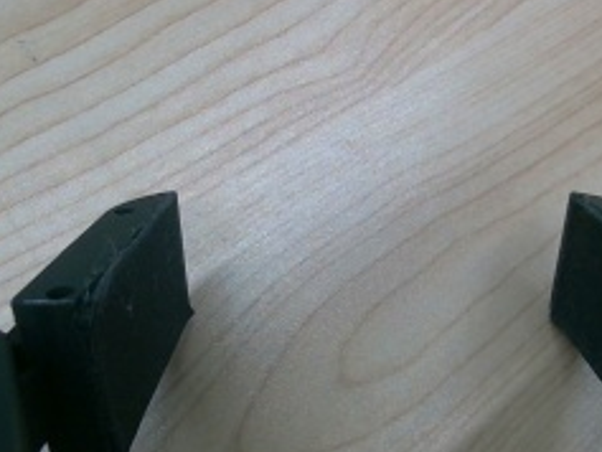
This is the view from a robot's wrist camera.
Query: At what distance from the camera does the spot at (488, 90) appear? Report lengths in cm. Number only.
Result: 12.6
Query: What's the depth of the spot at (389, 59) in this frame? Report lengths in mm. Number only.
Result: 131
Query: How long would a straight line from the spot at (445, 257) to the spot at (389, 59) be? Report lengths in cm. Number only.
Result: 5.2
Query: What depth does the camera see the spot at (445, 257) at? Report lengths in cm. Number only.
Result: 10.7
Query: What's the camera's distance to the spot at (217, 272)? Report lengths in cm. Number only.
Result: 10.8
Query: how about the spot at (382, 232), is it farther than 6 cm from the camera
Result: Yes.
